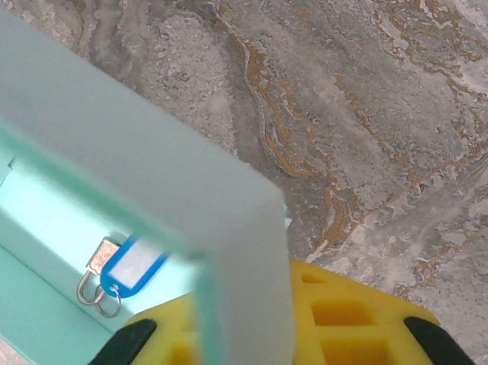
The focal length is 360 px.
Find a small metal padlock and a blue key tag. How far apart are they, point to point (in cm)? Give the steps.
Small metal padlock: pixel (106, 249), depth ≈ 18.8 cm
Blue key tag: pixel (138, 260), depth ≈ 18.4 cm
Gap across the image ≈ 1.9 cm
Depth gap = 18.8 − 18.4 = 0.4 cm
Straight-line distance = √(gap across the image² + depth gap²) = √(1.9² + 0.4²) = 1.9 cm
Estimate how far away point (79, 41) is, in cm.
22.3
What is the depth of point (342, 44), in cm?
21.4
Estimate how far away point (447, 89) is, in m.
0.205
